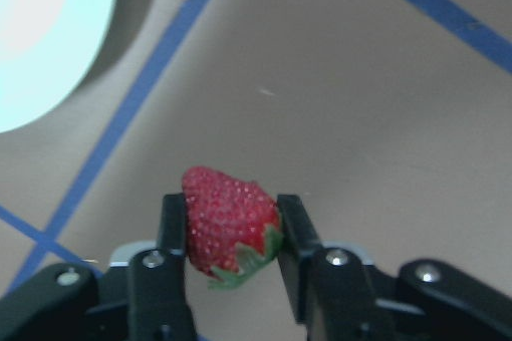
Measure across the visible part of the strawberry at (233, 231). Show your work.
True size ≈ 3.2 cm
Edge pixels: (229, 176), (237, 286)
Apparent size = √((237 - 229)² + (286 - 176)²) = 110 px
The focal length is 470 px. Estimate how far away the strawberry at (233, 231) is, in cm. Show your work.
Depth = focal length · true size / apparent size = 470 · 3.2 / 110 = 13.7 cm
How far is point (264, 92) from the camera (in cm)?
22.1
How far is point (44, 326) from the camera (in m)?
0.09
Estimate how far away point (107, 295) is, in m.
0.11
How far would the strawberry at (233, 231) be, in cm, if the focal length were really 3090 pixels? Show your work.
Depth = focal length · true size / apparent size = 3090 · 3.2 / 110 = 89.9 cm
